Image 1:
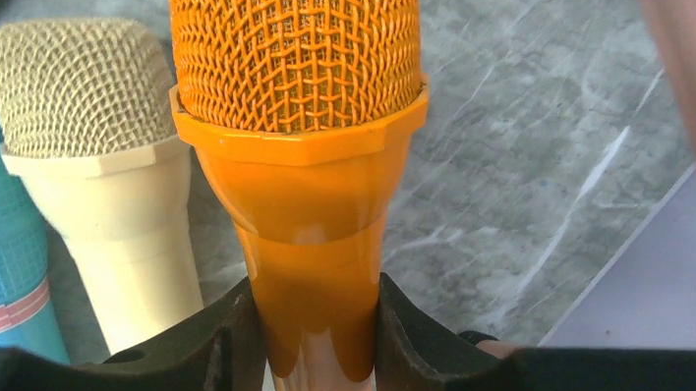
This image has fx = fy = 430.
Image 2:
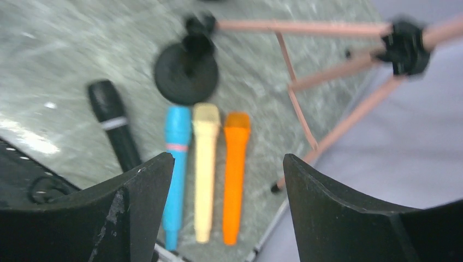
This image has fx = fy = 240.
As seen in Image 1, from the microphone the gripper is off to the right.
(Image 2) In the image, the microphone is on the left.
